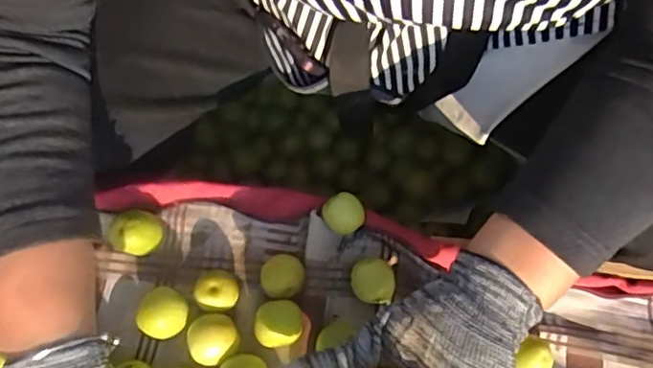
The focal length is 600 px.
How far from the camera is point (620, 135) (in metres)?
0.335

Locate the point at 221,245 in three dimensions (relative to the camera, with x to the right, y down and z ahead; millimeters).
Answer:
(-79, 47, 450)

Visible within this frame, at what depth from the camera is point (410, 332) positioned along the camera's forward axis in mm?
343

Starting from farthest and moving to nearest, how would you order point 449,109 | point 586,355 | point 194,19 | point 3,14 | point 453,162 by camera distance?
point 453,162 → point 449,109 → point 194,19 → point 586,355 → point 3,14

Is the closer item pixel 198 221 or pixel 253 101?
pixel 198 221

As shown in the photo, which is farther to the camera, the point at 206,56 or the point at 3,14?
the point at 206,56

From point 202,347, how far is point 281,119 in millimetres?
330

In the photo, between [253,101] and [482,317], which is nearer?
[482,317]

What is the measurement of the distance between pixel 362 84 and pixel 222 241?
16.2 centimetres

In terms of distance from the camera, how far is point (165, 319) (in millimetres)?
410

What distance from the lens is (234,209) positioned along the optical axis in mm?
462

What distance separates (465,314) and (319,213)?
0.485 ft

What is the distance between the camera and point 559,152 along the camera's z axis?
353 mm

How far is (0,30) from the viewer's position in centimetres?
30.8

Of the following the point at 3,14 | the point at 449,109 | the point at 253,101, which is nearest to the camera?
the point at 3,14

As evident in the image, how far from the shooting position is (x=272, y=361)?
1.377ft

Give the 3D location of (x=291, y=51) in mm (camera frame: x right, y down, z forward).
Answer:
(-29, -110, 495)

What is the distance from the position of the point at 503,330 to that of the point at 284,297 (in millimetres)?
151

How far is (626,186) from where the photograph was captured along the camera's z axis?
1.099 ft

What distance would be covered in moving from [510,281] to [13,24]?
0.302 meters

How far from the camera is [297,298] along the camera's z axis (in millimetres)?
422

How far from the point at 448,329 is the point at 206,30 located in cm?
29.2

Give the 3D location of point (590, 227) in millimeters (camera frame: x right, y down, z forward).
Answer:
(148, 24, 335)
